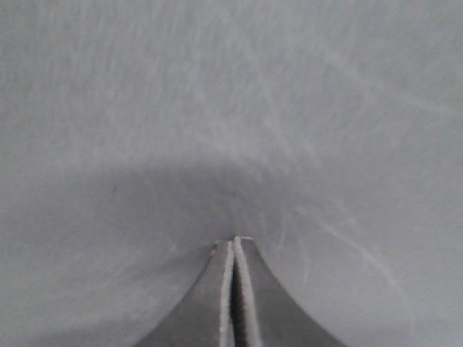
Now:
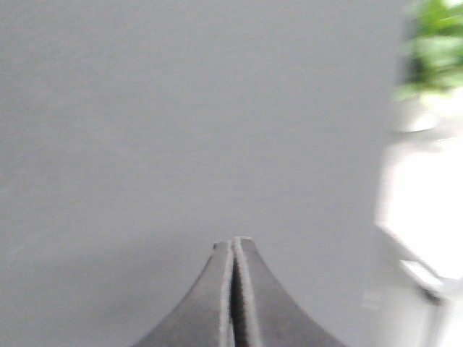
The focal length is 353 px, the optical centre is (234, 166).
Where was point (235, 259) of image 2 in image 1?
on the gripper
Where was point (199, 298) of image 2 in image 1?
on the gripper
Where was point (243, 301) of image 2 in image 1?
on the gripper
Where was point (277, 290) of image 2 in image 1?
on the gripper
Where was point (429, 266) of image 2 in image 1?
out of view
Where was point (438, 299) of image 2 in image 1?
out of view
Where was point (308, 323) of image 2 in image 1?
on the gripper
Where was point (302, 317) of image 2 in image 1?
on the gripper
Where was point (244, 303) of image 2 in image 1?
on the gripper
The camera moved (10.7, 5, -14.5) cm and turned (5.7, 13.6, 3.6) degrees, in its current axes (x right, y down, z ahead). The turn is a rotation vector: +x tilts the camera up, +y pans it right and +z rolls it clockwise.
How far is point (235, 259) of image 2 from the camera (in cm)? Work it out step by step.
Match in image 1: it moves with the camera, so can't triangulate
Depth by eye ≈ 9.8 cm
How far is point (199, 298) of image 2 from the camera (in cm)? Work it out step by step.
Match in image 1: it moves with the camera, so can't triangulate
Depth by eye ≈ 7.8 cm
